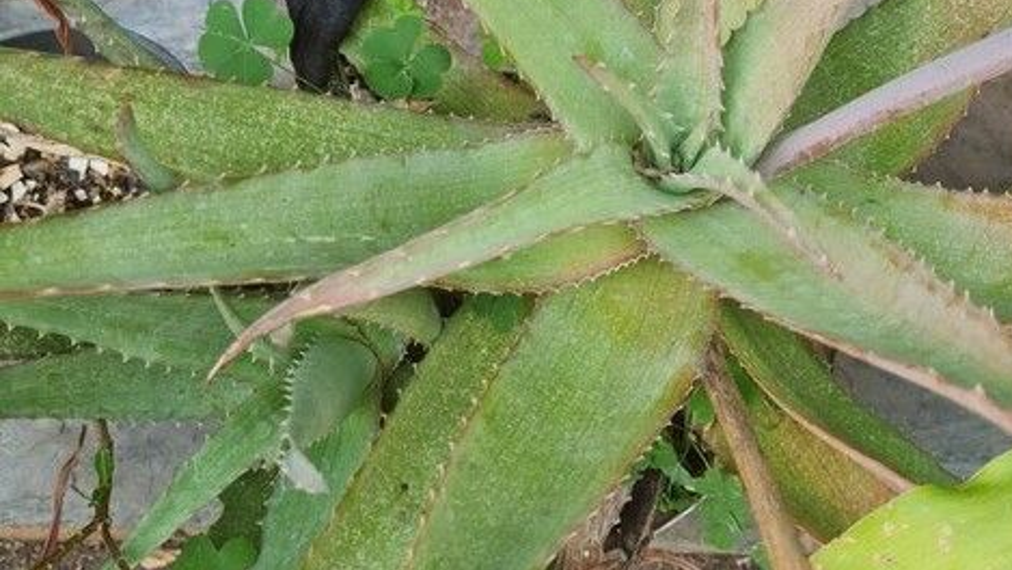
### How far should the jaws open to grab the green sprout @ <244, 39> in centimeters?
3.6 cm

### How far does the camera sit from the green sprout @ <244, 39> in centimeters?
79.8 cm

